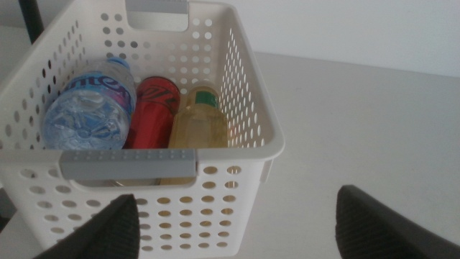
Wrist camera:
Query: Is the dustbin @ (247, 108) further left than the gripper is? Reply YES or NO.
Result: NO
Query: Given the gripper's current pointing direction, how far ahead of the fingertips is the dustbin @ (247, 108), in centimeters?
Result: 16.1 cm
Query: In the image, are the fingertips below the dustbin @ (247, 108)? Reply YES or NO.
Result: YES
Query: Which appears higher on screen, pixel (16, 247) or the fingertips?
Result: the fingertips
